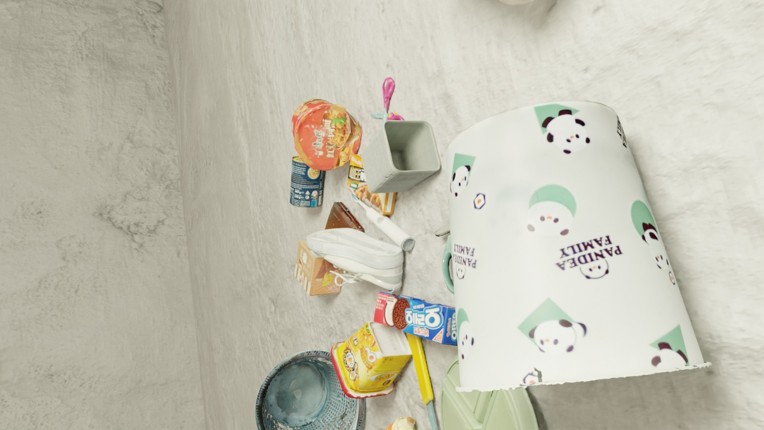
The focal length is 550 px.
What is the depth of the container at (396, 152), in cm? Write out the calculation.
Opposite edges: (362, 157), (439, 157)
Physical span ≈ 13.0 cm
Span in the image = 439 − 362 = 77 px
Distance = focal length × physical span ÷ span in the image = 550 × 13.0 ÷ 77 = 92.9 cm
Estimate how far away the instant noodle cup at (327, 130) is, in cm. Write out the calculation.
Opposite edges: (323, 99), (323, 171)
Physical span ≈ 14.7 cm
Span in the image = 171 − 99 = 72 px
Distance = focal length × physical span ÷ span in the image = 550 × 14.7 ÷ 72 = 112.3 cm
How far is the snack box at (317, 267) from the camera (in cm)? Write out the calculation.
Opposite edges: (296, 254), (340, 291)
Physical span ≈ 12.8 cm
Span in the image = √((340 − 296)² + (291 − 254)²) = 57 px
Distance = focal length × physical span ÷ span in the image = 550 × 12.8 ÷ 57 = 123.5 cm
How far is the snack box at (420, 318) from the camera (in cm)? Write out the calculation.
Opposite edges: (375, 307), (456, 327)
Physical span ≈ 13.7 cm
Span in the image = √((456 − 375)² + (327 − 307)²) = 83 px
Distance = focal length × physical span ÷ span in the image = 550 × 13.7 ÷ 83 = 90.8 cm
